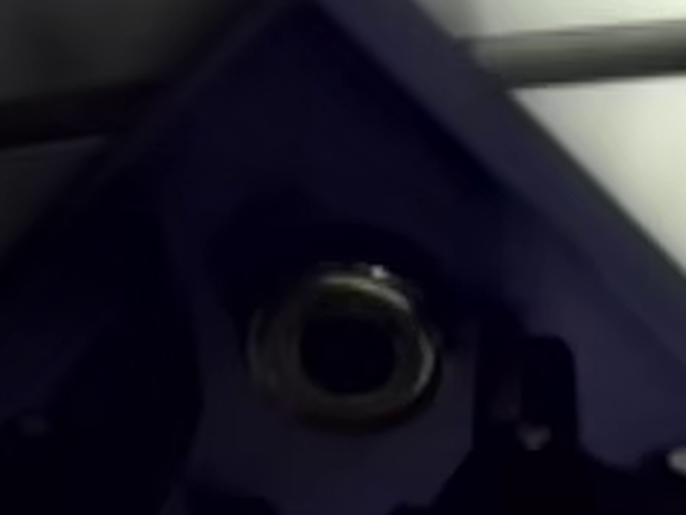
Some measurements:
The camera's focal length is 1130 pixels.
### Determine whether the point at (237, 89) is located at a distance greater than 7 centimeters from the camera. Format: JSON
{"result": true}

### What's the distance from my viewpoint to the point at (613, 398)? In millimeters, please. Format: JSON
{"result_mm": 196}

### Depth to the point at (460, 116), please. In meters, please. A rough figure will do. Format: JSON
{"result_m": 0.15}

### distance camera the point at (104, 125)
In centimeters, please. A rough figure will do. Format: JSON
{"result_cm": 19}

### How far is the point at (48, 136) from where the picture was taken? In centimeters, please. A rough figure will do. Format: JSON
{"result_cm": 19}

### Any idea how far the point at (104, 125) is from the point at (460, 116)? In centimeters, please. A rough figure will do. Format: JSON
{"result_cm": 7}

